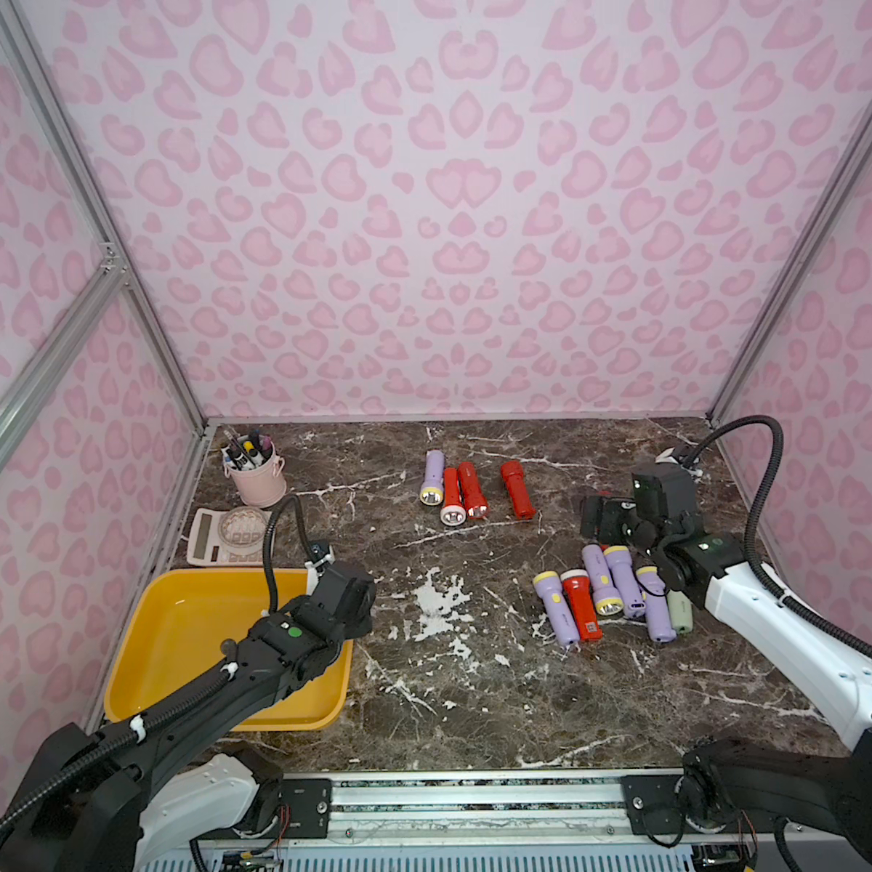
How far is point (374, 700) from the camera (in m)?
0.849
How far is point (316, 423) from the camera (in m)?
1.231
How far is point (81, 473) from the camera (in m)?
0.890
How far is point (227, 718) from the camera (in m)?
0.517
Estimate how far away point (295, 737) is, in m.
0.813
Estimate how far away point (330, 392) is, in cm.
121.4
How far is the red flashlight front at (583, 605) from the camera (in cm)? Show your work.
Real size ≈ 12.0 cm
Edges: (572, 569), (594, 641)
Apparent size = √((594 − 572)² + (641 − 569)²) = 75 px
Focal length ≈ 540 px
Depth = focal length × real size / apparent size = 540 × 12.0 / 75 = 86.4 cm
